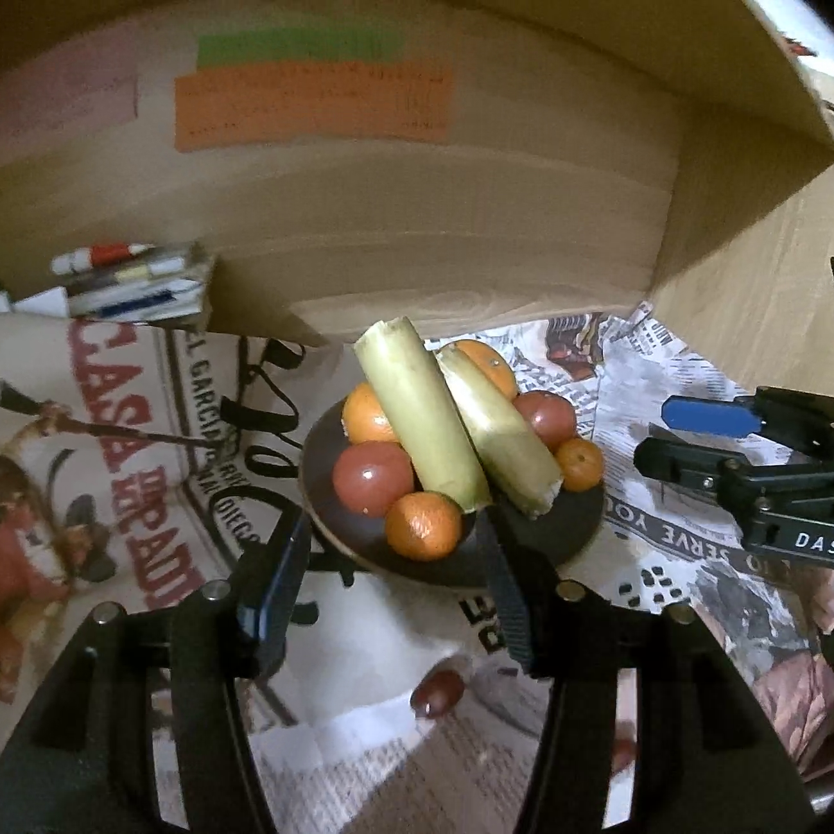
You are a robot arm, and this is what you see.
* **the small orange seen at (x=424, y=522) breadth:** 4 centimeters
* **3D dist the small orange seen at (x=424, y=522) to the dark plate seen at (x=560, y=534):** 9 centimeters
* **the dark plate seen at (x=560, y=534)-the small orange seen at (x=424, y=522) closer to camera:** the small orange
